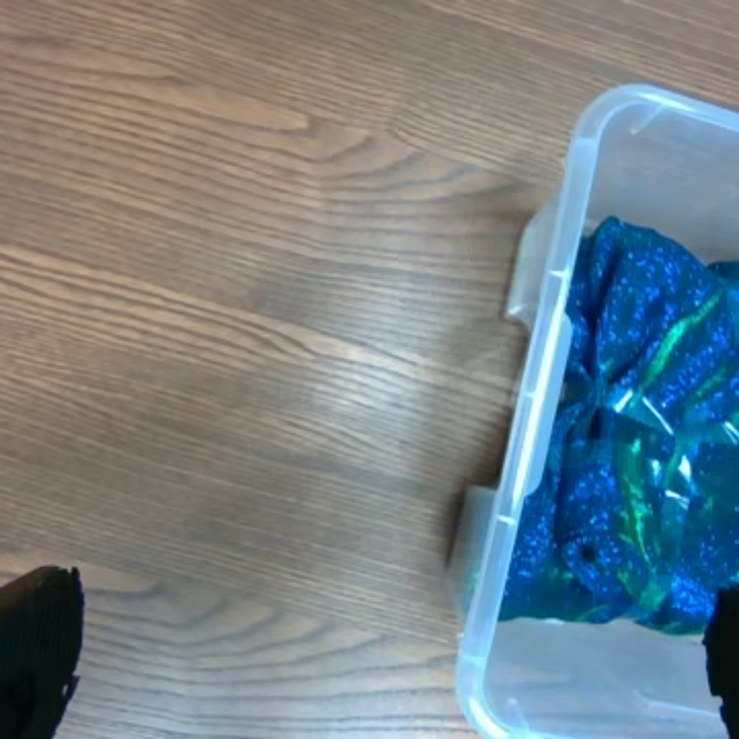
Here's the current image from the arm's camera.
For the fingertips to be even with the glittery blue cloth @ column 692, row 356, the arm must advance 0.243 meters.
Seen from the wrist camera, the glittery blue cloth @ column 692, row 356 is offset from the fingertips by 0.152 meters to the right.
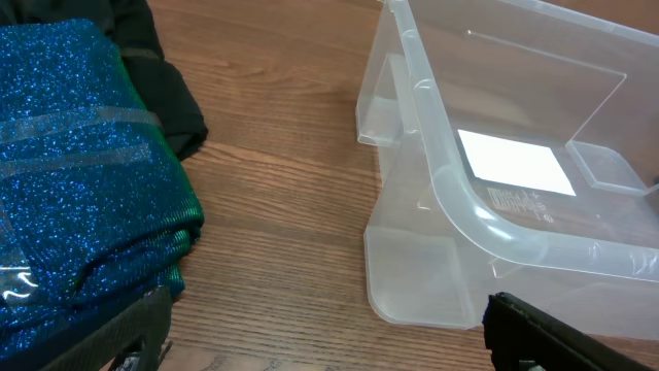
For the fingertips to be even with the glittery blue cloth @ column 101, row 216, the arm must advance 0.072 meters.
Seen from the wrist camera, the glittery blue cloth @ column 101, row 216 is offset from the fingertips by 0.115 meters to the left.
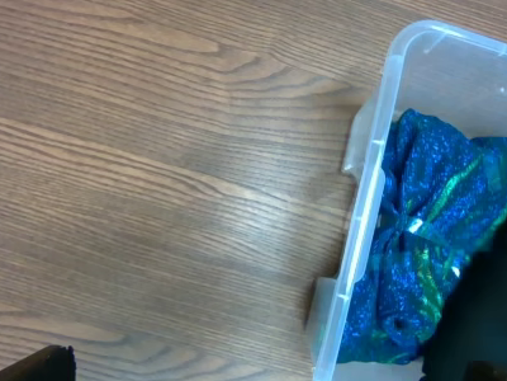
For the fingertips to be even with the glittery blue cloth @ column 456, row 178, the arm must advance 0.247 meters.
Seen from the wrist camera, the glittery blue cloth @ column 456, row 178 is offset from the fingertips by 0.151 meters to the right.
